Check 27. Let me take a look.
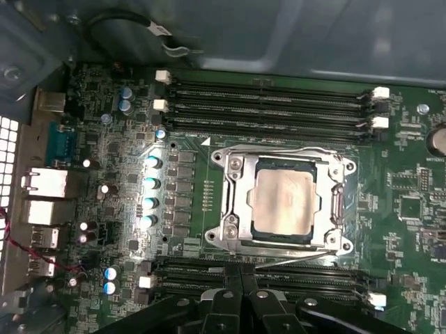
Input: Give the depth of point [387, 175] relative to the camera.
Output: 0.196 metres.
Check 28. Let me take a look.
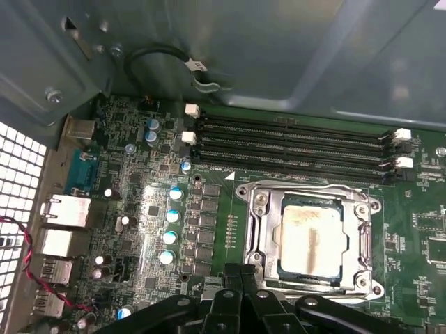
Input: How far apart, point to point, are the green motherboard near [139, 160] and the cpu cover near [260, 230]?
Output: 0.096 metres.
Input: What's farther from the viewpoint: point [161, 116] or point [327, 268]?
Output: Point [161, 116].
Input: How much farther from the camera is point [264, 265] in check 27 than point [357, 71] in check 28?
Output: 0.035 metres.
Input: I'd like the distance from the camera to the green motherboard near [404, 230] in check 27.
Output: 0.193 metres.
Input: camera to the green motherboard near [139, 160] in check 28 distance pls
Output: 0.194 metres.
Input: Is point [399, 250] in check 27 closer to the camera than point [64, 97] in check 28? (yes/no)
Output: No.
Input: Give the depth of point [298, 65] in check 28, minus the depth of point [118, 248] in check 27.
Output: -0.032 metres.
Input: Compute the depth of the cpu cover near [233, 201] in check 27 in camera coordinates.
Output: 0.188 metres.
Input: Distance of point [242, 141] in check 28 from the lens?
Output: 0.199 metres.
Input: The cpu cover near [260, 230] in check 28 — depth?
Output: 0.181 metres.
